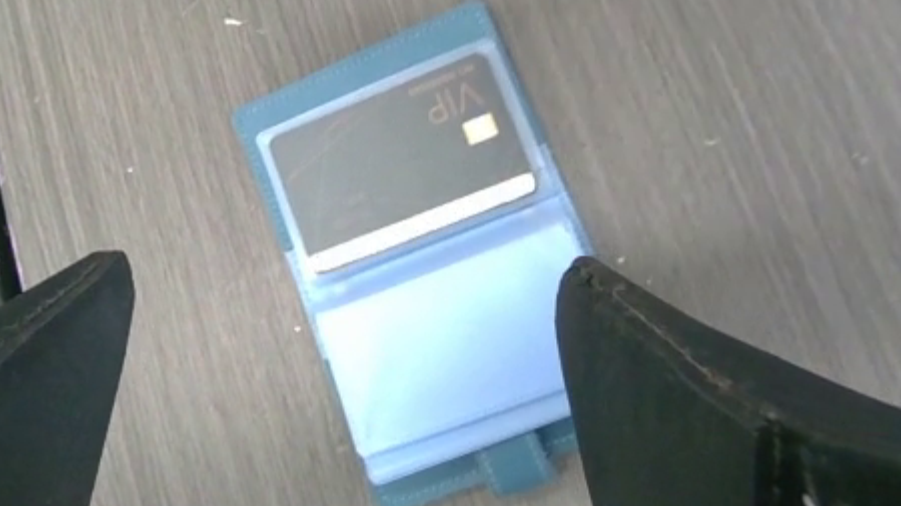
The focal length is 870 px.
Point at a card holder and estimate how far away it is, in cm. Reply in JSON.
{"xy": [445, 371], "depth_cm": 29.3}
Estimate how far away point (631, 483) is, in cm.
11.0
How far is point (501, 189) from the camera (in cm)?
30.2
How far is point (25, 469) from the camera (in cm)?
10.4
